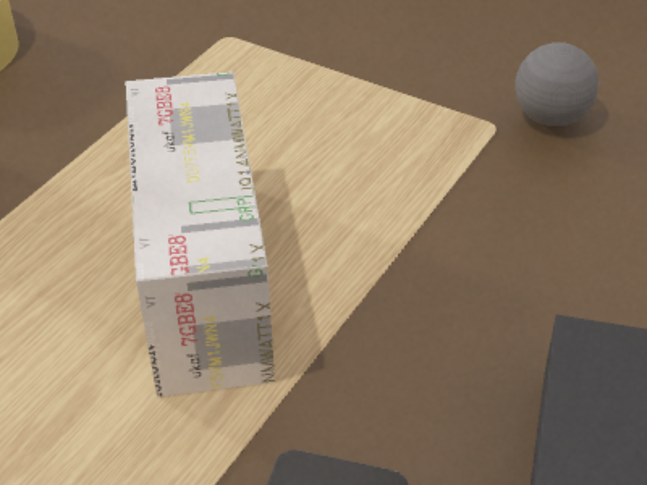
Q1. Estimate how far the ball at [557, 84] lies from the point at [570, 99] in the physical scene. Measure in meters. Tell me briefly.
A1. Around 0.013m, point to point.

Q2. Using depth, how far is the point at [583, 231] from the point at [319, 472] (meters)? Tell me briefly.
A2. Roughly 0.251m in a straight line.

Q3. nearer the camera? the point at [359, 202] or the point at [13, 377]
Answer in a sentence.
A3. That would be the point at [13, 377].

